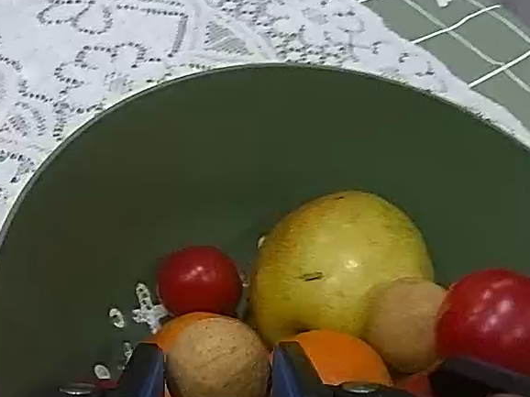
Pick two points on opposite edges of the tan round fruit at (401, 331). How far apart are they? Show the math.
Real size ≈ 2.7 cm
Edges: (396, 371), (409, 278)
Size in the image = √((409 - 396)² + (371 - 278)²) = 94 px
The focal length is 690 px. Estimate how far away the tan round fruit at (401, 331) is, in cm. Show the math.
Distance from the camera = focal length · real size / size in the image = 690 · 2.7 / 94 = 19.8 cm
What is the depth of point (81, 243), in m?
0.201
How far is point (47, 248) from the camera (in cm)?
18.4
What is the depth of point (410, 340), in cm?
18.4
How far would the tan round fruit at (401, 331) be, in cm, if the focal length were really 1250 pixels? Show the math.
Distance from the camera = focal length · real size / size in the image = 1250 · 2.7 / 94 = 35.9 cm
